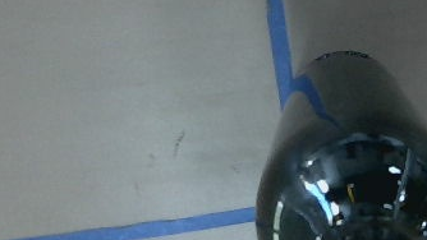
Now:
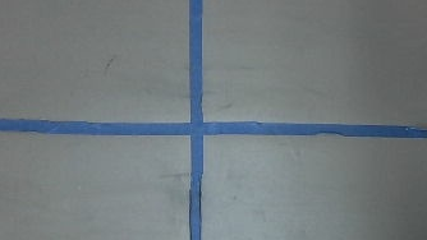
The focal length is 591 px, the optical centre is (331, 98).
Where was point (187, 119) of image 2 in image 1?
hidden
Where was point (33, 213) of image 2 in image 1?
out of view
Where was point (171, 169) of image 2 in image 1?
out of view
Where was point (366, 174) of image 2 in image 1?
out of view
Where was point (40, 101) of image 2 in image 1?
[97, 205]
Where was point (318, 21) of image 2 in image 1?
out of view
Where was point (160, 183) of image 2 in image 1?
out of view
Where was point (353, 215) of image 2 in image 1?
out of view
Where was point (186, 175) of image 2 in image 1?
out of view
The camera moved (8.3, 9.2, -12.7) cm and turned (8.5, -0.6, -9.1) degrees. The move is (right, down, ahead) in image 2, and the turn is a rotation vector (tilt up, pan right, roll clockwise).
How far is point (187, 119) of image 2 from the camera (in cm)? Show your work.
Match in image 1: hidden, so can't triangulate
Depth ≈ 48.1 cm
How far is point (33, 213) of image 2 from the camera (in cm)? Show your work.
Match in image 1: out of view, so can't triangulate
Depth ≈ 48.4 cm
